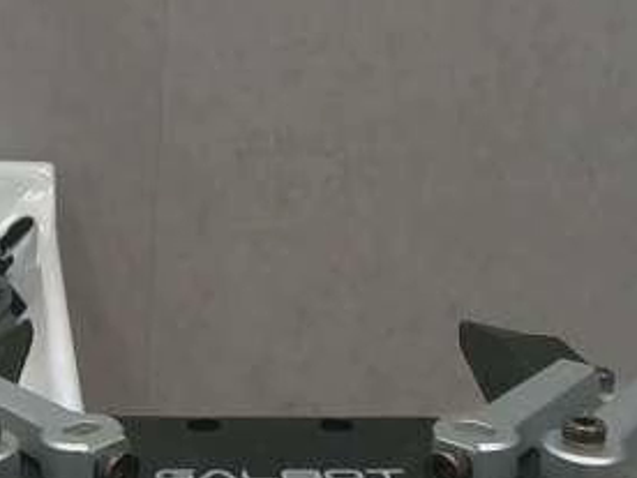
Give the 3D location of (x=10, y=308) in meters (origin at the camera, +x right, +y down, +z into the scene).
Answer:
(-0.177, 0.040, 0.508)

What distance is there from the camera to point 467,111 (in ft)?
2.681

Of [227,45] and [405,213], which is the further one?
[405,213]

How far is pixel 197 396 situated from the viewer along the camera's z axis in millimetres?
816

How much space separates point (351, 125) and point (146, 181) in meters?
0.184

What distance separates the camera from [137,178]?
738 mm

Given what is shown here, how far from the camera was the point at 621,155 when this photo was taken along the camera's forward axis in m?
0.881

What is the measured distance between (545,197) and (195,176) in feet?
1.090

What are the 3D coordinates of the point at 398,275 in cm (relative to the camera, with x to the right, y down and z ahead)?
(7.0, 3.2, 84.3)

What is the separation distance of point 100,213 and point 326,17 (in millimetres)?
250

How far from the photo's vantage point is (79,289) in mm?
751

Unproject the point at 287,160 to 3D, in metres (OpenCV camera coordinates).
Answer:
(-0.028, -0.068, 0.776)

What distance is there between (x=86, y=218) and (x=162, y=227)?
65 mm

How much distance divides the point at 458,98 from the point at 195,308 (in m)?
0.296

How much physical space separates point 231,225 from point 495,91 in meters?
0.264

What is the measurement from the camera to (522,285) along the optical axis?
88.7 centimetres

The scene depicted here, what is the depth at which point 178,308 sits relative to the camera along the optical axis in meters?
0.784

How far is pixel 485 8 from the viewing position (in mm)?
794

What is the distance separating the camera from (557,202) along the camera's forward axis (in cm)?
87.3

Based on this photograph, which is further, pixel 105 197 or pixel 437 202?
pixel 437 202

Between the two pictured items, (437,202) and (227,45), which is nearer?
(227,45)
